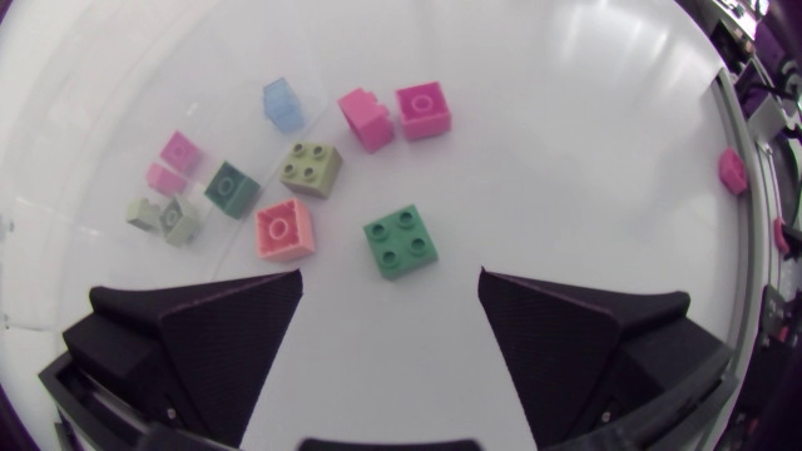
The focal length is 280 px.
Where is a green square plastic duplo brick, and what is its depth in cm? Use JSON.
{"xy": [401, 241], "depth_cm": 14.9}
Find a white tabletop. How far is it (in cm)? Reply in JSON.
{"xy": [565, 149], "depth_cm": 16.8}
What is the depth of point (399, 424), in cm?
12.9
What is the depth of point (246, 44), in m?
0.30
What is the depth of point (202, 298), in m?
0.05
